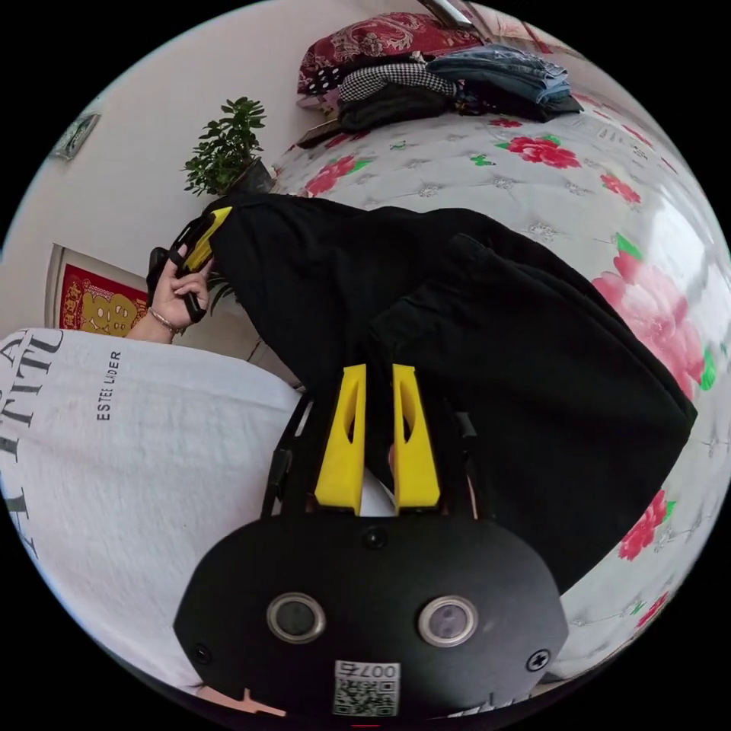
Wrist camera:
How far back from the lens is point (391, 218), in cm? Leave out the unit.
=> 32.0
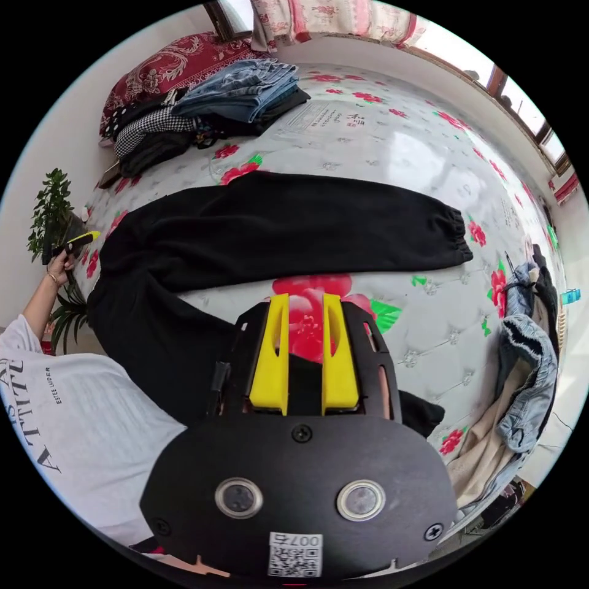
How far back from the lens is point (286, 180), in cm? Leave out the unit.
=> 46.3
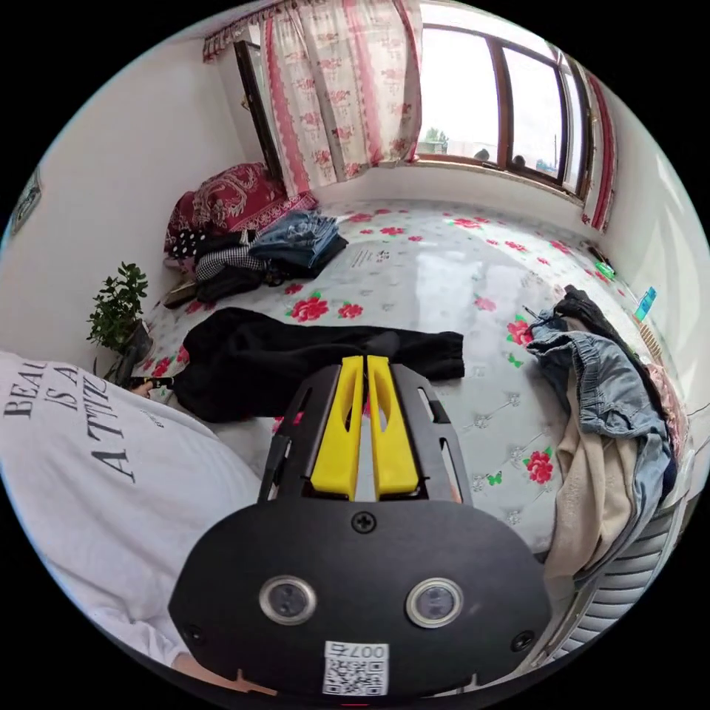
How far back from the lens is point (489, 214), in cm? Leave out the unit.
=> 167.0
